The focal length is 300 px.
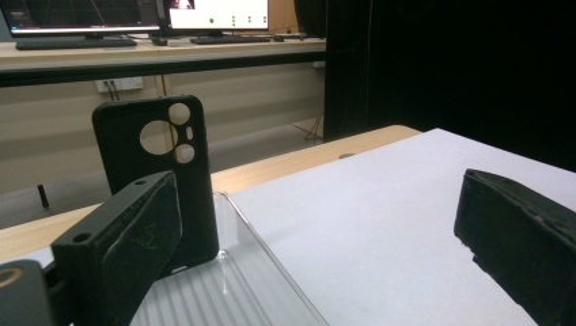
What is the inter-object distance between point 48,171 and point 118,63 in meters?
0.645

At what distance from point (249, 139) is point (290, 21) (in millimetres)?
927

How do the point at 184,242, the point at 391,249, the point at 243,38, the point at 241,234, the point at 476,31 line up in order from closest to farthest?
the point at 241,234
the point at 184,242
the point at 391,249
the point at 476,31
the point at 243,38

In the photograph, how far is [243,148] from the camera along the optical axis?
2.185 meters

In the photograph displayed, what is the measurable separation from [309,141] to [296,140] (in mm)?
98

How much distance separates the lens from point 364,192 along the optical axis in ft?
1.395

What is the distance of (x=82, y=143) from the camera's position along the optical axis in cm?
123.5

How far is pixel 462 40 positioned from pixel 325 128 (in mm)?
732

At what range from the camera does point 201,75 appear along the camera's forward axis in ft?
4.776

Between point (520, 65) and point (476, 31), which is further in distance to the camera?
point (476, 31)

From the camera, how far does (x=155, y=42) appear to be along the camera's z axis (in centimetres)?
141.2

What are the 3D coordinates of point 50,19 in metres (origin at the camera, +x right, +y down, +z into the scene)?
(-1.049, -0.633, 1.291)

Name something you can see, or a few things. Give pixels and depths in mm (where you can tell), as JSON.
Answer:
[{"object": "case", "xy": [159, 169]}, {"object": "tray", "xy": [272, 272], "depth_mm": 216}]

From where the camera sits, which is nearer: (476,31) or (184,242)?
(184,242)

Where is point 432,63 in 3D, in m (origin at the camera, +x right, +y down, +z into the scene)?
(0.606, -0.420, 1.231)

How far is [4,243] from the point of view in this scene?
0.344 metres

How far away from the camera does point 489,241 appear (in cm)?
8.0

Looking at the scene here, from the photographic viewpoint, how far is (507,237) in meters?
0.074
